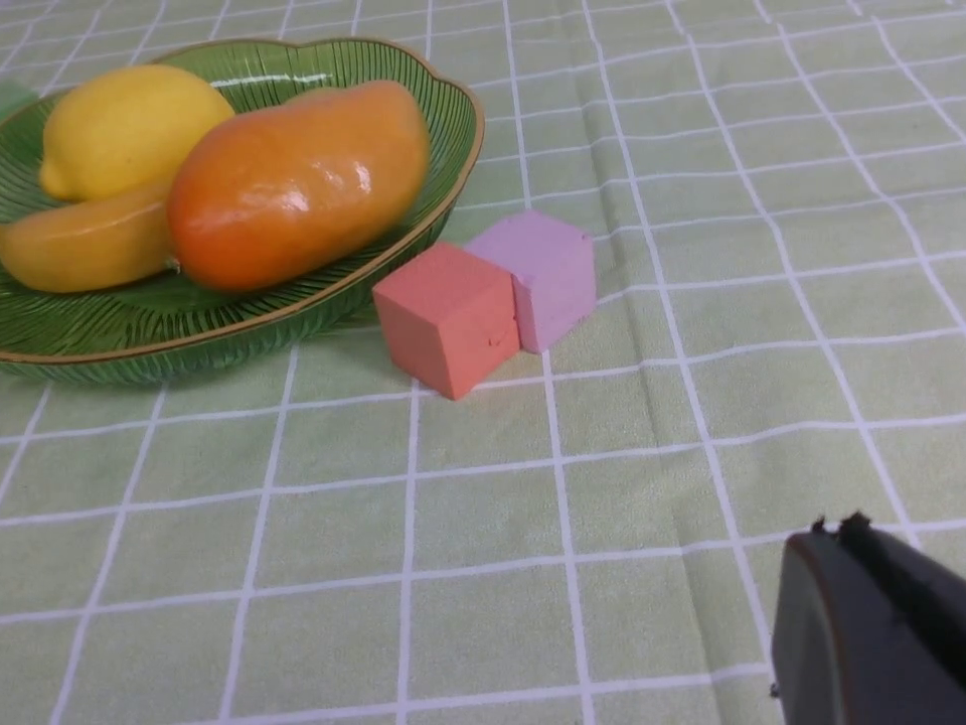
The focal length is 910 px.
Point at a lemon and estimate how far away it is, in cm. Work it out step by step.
Pixel: (128, 122)
Opposite edges: (43, 158), (219, 94)
Size in pixels = sqrt((219 - 43)^2 + (158 - 94)^2) = 187 px
Physical size ≈ 7.8 cm
Distance = focal length * physical size / size in pixels = 910 * 7.8 / 187 = 38.0 cm
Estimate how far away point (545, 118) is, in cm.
46.6
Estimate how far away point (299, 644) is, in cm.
25.7
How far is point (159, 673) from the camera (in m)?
0.26
